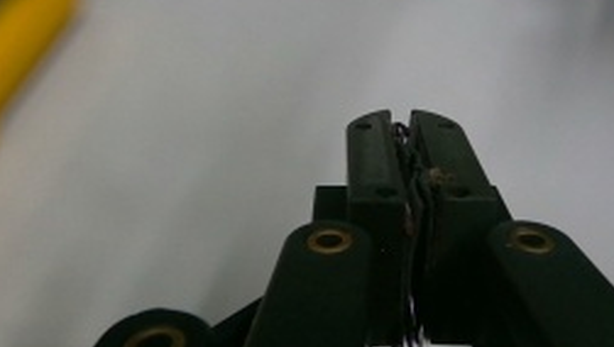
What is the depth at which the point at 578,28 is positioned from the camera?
0.234m

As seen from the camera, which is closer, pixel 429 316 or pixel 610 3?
pixel 429 316

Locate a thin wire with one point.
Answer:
[414, 250]

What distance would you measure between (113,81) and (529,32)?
18.6 cm

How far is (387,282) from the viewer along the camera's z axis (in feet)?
0.270

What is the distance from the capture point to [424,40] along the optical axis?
0.235 m

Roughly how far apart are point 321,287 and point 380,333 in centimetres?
2.2

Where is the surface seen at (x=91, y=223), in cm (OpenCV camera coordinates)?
(-8.0, 1.8, 20.7)

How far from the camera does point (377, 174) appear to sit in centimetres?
8.8

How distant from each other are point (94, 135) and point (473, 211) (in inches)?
7.12

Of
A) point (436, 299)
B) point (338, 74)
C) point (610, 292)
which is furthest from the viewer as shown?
point (338, 74)

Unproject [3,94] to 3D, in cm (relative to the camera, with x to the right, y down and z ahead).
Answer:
(-11.9, -3.2, 21.6)

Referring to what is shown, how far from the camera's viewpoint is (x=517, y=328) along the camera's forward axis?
0.209ft

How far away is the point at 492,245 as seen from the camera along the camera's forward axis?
0.240 ft

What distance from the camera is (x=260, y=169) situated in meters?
0.213

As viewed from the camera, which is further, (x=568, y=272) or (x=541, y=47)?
(x=541, y=47)

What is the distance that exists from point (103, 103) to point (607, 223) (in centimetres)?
20.9

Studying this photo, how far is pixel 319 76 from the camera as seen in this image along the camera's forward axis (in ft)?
0.751
